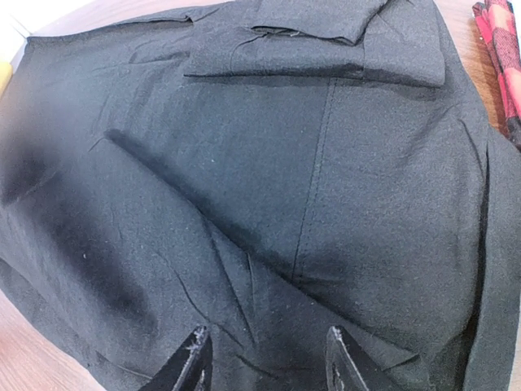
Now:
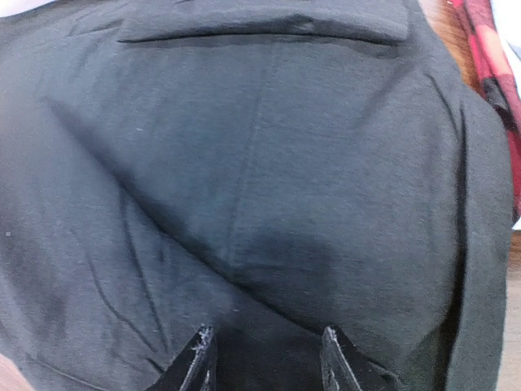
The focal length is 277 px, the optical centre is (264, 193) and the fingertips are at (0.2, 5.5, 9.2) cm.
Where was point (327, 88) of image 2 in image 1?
[375, 130]
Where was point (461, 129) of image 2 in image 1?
[486, 169]
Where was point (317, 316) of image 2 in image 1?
[365, 321]
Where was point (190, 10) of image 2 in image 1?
[252, 53]
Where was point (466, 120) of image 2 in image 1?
[490, 161]
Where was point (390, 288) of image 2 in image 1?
[422, 300]
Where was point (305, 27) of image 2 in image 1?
[357, 73]
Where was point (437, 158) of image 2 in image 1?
[465, 194]
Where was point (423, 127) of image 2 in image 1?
[455, 167]
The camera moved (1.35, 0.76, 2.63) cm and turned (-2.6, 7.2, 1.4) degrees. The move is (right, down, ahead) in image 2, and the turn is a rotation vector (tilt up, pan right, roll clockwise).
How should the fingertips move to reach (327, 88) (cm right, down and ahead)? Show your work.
Match in image 1: (375, 130)
Lens distortion: too large to triangulate
Depth by eye ~ 13.1 cm
Right of the camera ~ 3.2 cm
Down from the camera ~ -5.3 cm
From the fingertips = (right, down, depth) - fingertips = (3.2, -5.3, 13.1) - (0.2, 5.5, 9.2) = (3.0, -10.8, 3.9) cm
Between the fingers? no
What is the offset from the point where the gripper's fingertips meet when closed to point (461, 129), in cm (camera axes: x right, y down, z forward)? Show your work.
Match in image 1: (486, 169)
Lens distortion: too large to triangulate
Depth by eye ~ 9.9 cm
Right of the camera ~ 8.8 cm
Down from the camera ~ -2.8 cm
From the fingertips = (right, down, depth) - fingertips = (8.8, -2.8, 9.9) - (0.2, 5.5, 9.2) = (8.6, -8.3, 0.7) cm
Between the fingers? no
